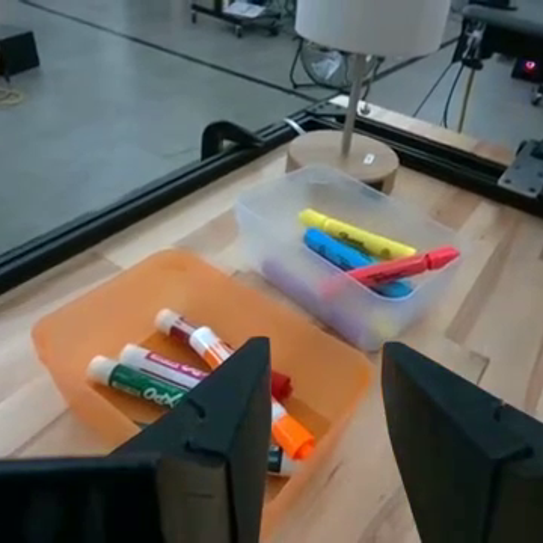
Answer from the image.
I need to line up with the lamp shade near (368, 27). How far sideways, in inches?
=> right by 2.5 inches
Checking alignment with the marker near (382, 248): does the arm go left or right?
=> right
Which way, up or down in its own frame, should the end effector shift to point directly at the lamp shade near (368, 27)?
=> up
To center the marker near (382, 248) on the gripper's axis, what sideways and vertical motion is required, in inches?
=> right by 3.1 inches, down by 3.1 inches
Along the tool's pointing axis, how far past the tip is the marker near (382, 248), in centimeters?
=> ~34.8 centimeters
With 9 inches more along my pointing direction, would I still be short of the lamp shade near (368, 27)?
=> yes
